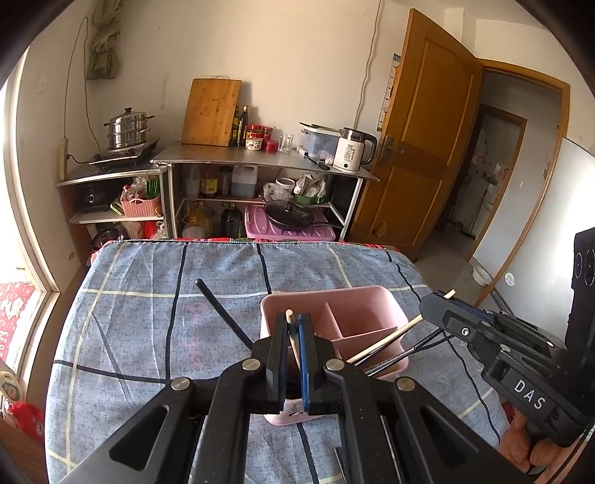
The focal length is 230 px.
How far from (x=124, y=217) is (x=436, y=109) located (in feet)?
6.49

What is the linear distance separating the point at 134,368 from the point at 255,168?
1322mm

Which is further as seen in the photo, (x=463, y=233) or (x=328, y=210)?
(x=463, y=233)

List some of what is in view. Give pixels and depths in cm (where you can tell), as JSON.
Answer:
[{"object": "light wooden chopstick", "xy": [294, 350]}, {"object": "black chopstick", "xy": [223, 313]}, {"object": "pink divided utensil holder", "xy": [357, 309], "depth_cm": 25.8}, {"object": "wooden door", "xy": [424, 130], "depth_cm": 112.3}]

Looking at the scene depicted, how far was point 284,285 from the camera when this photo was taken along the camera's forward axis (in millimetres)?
425

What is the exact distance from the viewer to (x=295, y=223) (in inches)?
50.86

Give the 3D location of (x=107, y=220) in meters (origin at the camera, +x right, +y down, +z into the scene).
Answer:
(-1.038, -0.224, 0.936)

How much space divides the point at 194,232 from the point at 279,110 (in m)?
0.96

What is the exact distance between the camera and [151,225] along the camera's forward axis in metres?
1.22

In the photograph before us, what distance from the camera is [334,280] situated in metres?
0.46

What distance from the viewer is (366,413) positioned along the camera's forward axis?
55 mm

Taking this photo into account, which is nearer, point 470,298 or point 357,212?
point 357,212

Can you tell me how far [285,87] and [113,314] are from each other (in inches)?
58.34

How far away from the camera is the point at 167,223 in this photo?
1.08 meters

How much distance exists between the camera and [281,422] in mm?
226

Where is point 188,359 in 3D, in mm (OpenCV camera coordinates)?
(-146, 135, 268)

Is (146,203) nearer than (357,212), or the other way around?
(146,203)

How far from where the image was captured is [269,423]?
0.747 feet
